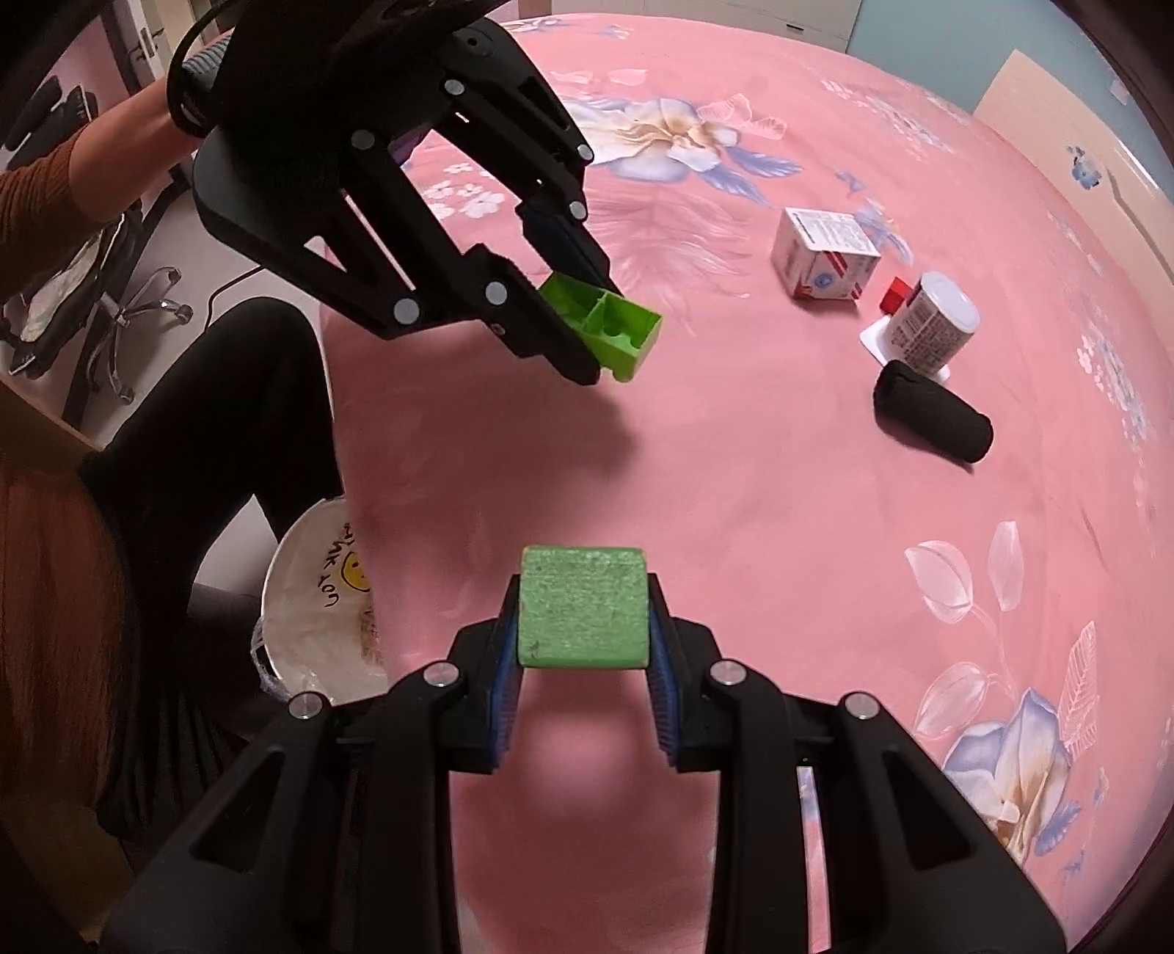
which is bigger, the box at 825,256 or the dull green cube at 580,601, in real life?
the box
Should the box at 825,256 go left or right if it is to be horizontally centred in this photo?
left
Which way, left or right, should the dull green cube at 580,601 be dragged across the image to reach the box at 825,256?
right
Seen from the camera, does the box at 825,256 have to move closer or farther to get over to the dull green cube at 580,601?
closer
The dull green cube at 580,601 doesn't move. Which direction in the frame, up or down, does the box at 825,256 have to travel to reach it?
down
